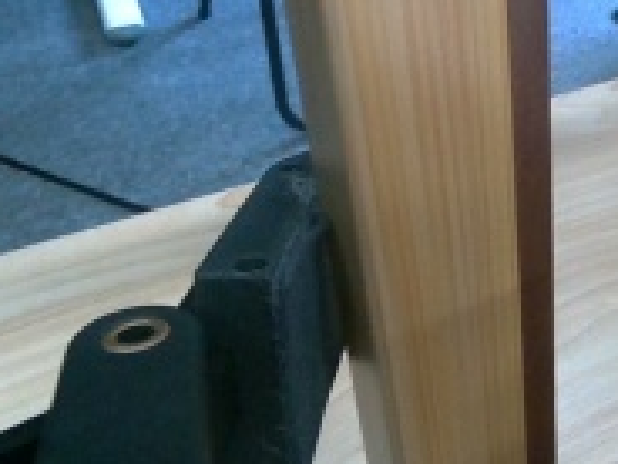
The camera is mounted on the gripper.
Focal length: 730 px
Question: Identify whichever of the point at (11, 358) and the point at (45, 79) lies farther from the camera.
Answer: point at (45, 79)

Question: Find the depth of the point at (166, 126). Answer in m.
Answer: 1.26

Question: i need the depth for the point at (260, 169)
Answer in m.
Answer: 1.19

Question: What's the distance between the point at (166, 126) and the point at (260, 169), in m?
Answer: 0.19

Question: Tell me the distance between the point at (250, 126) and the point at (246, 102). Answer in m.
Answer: 0.06

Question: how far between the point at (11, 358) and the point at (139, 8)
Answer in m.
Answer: 1.28

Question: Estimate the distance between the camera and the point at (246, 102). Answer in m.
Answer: 1.29

